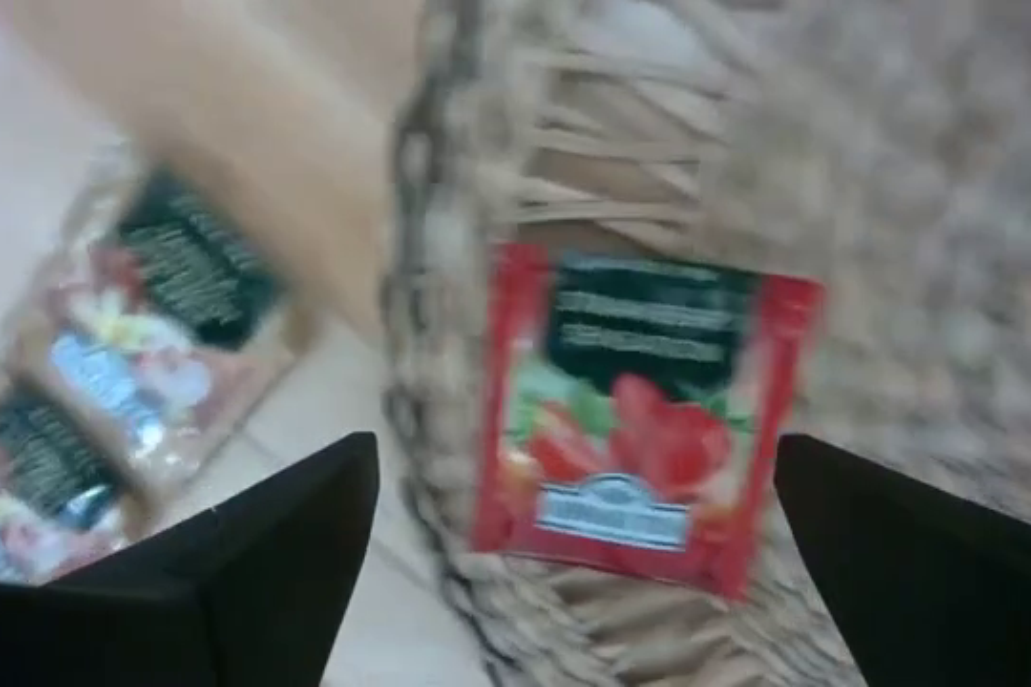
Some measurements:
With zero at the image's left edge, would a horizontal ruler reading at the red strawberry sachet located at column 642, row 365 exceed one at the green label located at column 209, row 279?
yes
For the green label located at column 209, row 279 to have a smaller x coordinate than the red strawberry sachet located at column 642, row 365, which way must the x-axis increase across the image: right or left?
right
